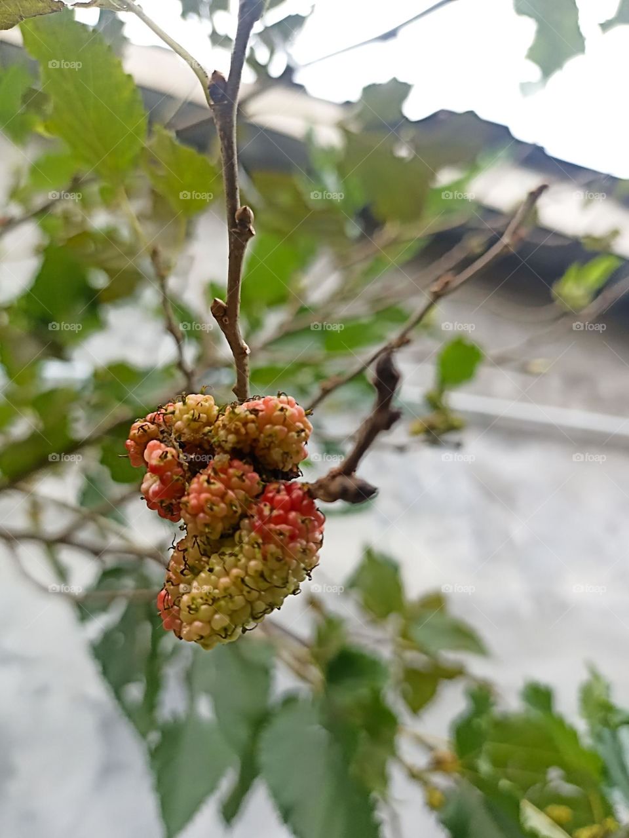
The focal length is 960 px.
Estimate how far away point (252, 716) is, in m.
0.240
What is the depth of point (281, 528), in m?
0.123
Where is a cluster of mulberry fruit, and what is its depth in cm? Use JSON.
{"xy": [228, 510], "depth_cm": 12.4}
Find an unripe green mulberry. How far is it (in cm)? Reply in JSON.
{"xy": [265, 431], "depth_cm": 12.5}
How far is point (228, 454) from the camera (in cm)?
12.7
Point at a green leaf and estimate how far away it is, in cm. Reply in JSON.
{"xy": [87, 94], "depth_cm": 18.1}
